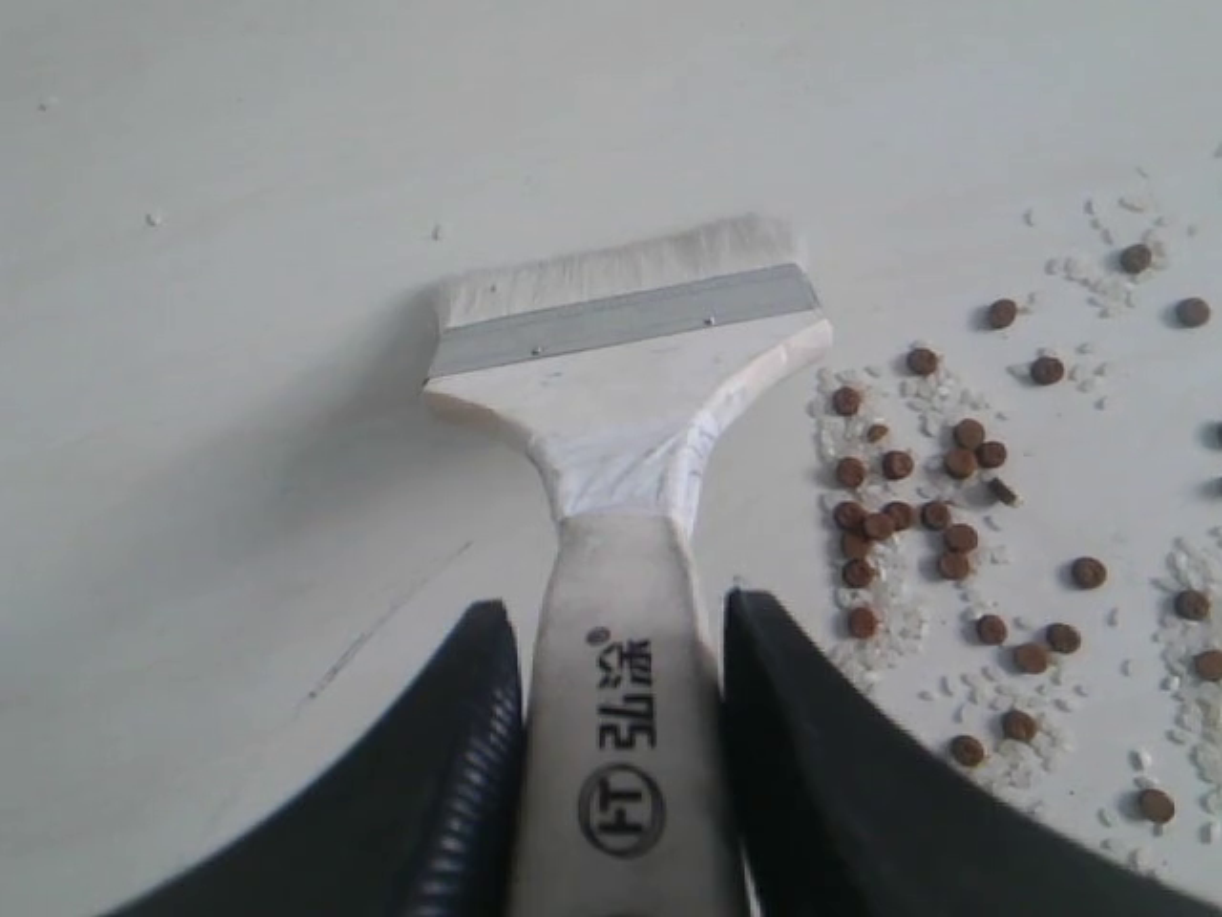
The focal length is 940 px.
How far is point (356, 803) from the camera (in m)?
0.074
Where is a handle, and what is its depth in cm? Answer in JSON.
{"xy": [625, 826], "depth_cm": 9.2}
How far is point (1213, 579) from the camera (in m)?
0.239
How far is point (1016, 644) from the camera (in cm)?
24.3
